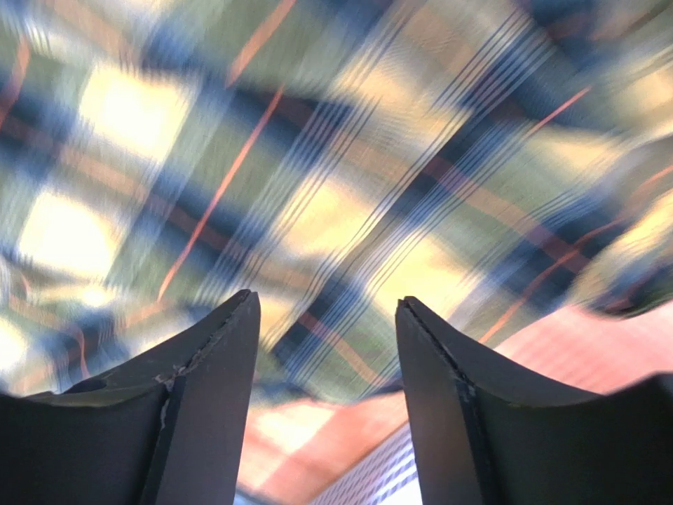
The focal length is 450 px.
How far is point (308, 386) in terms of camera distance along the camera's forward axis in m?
0.351

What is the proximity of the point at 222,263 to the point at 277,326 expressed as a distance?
0.206 feet

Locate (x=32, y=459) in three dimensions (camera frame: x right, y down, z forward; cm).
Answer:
(-2.9, 2.0, 4.2)

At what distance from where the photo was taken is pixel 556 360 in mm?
324

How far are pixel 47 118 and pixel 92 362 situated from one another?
197mm

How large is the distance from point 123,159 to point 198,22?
97 mm

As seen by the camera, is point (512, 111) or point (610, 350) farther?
point (610, 350)

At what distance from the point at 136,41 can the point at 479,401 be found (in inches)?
10.17

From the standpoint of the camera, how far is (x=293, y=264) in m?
0.305

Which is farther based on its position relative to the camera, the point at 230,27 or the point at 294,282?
the point at 294,282

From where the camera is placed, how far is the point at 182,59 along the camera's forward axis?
0.804ft

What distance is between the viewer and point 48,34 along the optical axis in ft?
0.802

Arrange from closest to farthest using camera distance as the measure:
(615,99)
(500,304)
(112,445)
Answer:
(112,445) < (615,99) < (500,304)

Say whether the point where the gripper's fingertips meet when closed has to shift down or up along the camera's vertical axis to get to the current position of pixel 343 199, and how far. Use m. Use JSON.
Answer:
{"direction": "up", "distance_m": 0.049}

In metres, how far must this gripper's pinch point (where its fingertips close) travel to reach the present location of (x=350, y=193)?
0.137

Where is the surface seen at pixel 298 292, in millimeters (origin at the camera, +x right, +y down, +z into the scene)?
(-26, 28, 317)

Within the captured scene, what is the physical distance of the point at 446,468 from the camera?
0.083 metres

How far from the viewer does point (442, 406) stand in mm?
86

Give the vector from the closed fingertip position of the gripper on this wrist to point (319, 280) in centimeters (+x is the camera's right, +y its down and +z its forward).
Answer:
(-0.9, 0.2, 16.0)

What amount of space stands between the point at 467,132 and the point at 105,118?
212 mm

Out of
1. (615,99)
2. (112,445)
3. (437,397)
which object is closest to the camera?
(112,445)

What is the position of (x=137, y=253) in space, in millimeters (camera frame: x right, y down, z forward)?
(-140, 1, 314)

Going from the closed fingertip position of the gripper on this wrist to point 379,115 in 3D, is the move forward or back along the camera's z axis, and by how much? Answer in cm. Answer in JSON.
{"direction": "forward", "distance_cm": 10.2}

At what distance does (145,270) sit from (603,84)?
0.304 m

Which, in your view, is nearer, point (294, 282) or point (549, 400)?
point (549, 400)

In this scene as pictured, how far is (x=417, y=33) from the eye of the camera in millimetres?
229

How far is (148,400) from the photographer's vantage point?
0.206 ft
